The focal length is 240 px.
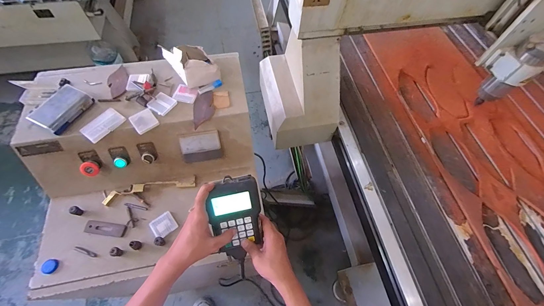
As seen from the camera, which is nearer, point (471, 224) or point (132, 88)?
point (132, 88)

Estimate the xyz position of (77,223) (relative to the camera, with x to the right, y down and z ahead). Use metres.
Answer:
(-0.492, 0.179, 0.617)

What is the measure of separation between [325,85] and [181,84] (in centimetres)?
52.8

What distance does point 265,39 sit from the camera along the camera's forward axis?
6.288 feet

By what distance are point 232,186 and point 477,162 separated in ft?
3.326

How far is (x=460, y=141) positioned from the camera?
3.300ft

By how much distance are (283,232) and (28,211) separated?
163.9 cm

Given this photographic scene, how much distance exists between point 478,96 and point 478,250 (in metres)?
0.643

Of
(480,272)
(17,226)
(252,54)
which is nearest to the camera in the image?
(480,272)

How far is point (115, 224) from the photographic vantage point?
617mm

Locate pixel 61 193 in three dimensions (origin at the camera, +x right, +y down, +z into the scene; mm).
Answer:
(-556, 108, 646)

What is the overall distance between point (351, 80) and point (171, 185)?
918 millimetres

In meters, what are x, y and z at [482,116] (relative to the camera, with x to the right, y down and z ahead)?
(0.898, -0.157, 1.042)

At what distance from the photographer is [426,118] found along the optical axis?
1.049 m

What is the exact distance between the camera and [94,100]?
24.19 inches

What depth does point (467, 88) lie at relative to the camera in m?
1.125

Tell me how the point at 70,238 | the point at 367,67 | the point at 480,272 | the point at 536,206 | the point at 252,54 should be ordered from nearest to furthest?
the point at 70,238 → the point at 480,272 → the point at 536,206 → the point at 367,67 → the point at 252,54

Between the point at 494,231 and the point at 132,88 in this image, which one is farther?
the point at 494,231

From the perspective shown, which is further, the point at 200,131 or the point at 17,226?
the point at 17,226

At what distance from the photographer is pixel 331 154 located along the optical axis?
1465 mm

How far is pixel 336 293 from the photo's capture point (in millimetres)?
1379

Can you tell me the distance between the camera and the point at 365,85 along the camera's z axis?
1.136 meters

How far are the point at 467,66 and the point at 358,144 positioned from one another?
2.438ft
